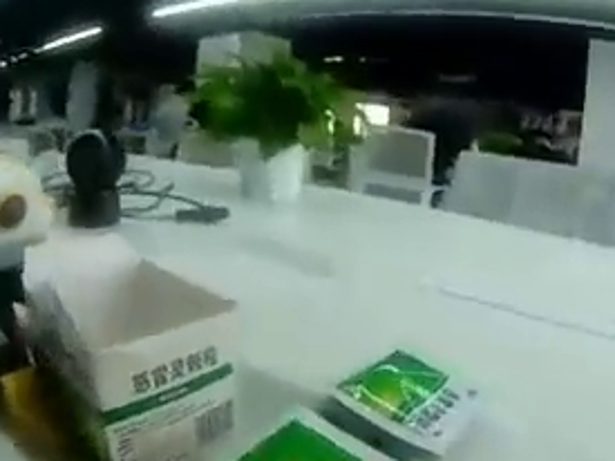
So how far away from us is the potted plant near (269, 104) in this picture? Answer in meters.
It's about 0.908m away.

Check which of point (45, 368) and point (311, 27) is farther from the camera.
Point (311, 27) is the farther one.

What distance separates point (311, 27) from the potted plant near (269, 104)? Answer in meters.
About 4.425m, straight-line.

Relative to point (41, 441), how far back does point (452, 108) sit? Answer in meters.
The gap is 4.204m.

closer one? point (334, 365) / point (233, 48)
Point (334, 365) is the nearer one.

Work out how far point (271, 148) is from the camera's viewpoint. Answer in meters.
About 0.938m from the camera.

